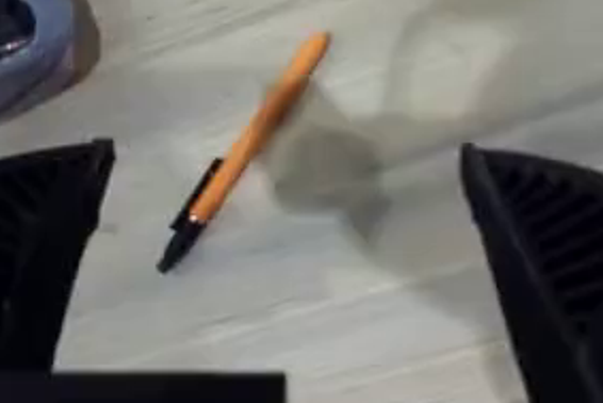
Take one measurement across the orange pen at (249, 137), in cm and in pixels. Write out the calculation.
True size ≈ 14.9 cm
Edge pixels: (158, 266), (325, 32)
Apparent size = √((325 − 158)² + (266 − 32)²) = 287 px
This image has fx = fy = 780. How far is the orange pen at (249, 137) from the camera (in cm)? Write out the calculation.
Distance = focal length × true size ÷ apparent size = 780 × 14.9 ÷ 287 = 40.5 cm
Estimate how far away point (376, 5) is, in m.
0.39
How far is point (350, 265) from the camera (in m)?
0.39
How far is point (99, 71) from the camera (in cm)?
41.7
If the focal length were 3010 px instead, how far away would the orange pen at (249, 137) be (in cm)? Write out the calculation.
Distance = focal length × true size ÷ apparent size = 3010 × 14.9 ÷ 287 = 156.3 cm
